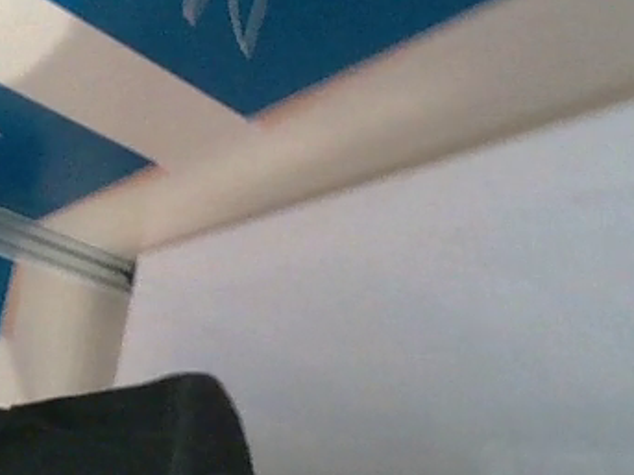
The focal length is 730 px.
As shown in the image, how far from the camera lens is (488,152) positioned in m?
0.574

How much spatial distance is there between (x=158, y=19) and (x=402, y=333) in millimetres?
289

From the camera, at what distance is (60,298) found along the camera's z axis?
871 mm

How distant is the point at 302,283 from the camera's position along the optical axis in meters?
0.667

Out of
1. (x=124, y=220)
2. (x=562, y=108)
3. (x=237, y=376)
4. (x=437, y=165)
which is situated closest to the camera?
(x=562, y=108)

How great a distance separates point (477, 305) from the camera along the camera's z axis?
0.532 meters

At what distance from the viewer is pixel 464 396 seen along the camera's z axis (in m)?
0.512

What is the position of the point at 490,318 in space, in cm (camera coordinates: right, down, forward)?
(12.0, 5.8, 52.1)

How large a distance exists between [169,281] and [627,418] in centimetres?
52.7

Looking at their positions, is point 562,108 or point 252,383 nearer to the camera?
point 562,108

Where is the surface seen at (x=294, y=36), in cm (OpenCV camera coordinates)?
(-1.6, -13.0, 48.9)

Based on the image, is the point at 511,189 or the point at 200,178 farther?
the point at 200,178

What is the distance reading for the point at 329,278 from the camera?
25.39 inches

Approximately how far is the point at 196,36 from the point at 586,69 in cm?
25.3

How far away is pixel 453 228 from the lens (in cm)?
57.1

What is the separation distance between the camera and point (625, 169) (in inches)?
19.43

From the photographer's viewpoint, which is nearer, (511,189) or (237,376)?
(511,189)

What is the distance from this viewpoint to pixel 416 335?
558 millimetres

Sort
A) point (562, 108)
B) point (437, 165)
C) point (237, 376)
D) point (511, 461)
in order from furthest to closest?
point (237, 376), point (437, 165), point (562, 108), point (511, 461)

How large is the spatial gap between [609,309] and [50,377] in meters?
0.637

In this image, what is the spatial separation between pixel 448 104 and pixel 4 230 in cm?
53.9

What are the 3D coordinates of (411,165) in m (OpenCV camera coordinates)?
(0.076, -0.059, 0.626)

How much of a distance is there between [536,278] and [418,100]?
0.493 ft
